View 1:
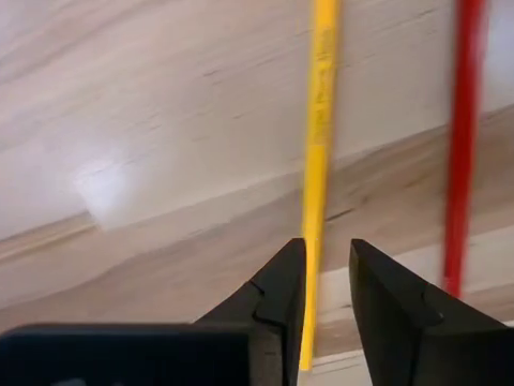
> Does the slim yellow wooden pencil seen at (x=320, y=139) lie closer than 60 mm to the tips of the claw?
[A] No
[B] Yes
B
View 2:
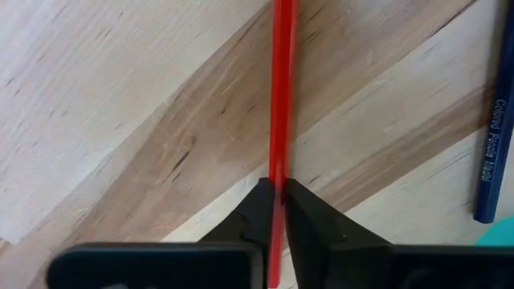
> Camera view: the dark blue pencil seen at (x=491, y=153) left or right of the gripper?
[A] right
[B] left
A
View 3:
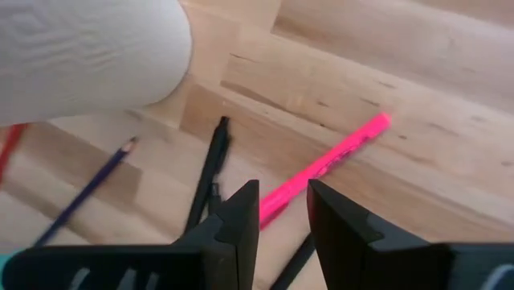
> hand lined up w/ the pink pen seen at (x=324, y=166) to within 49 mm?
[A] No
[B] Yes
B
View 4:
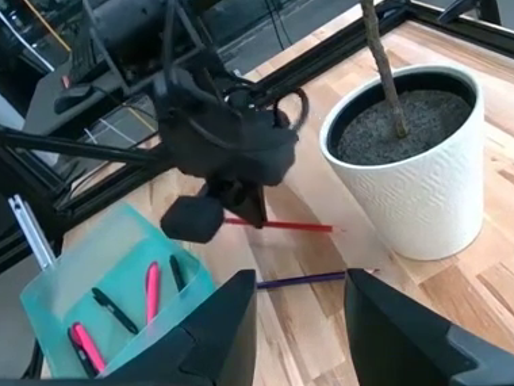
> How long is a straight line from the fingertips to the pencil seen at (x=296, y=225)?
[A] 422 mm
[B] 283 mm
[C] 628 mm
A
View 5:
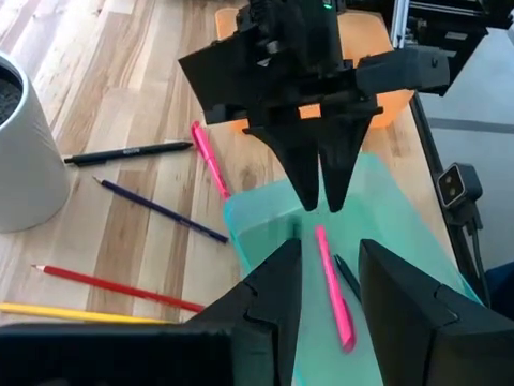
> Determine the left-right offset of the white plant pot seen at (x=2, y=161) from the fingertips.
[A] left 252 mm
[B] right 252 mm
A
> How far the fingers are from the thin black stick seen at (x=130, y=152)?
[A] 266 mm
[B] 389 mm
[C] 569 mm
B
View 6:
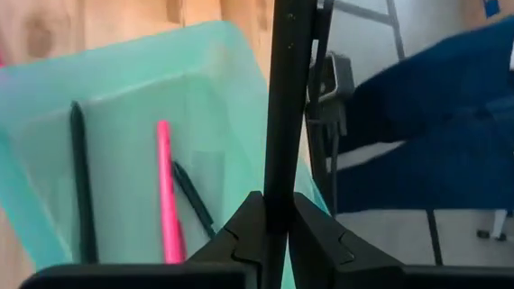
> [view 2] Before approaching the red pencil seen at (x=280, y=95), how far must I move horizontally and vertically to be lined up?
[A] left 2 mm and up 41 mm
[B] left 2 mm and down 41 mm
A
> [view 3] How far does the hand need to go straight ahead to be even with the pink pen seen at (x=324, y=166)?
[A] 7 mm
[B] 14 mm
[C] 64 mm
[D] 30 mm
C
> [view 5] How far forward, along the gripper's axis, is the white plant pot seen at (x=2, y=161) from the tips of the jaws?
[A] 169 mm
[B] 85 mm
A
